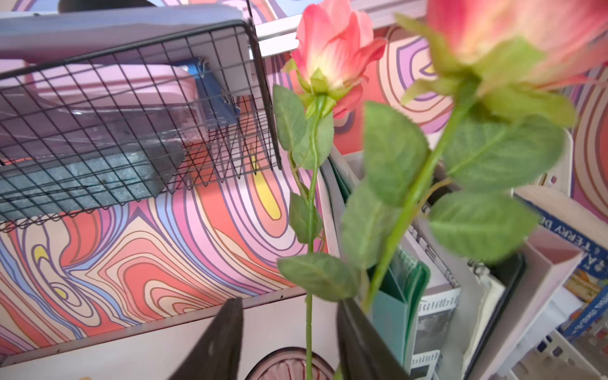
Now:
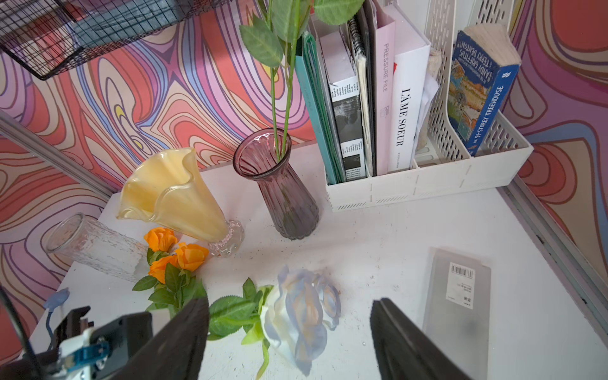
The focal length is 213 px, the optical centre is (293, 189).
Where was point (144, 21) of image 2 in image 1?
[85, 195]
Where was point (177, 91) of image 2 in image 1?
[139, 228]
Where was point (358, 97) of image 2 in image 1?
[454, 312]
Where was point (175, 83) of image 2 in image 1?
[138, 219]
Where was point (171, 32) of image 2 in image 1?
hidden
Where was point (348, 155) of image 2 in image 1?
[415, 366]
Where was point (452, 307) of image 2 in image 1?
out of view
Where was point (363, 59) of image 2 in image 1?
[499, 288]
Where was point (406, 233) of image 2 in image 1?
out of view
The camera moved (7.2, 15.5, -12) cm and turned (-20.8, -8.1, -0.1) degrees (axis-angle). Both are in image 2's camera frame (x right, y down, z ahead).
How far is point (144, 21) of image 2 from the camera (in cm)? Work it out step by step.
Match in image 1: (85, 195)
Lens distortion: small, but non-square pixels can throw off triangulation
Depth by eye ≈ 28.4 cm
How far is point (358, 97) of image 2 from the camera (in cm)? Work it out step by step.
Match in image 1: (454, 312)
Lens distortion: small, but non-square pixels can throw off triangulation
Depth by eye ≈ 30.7 cm
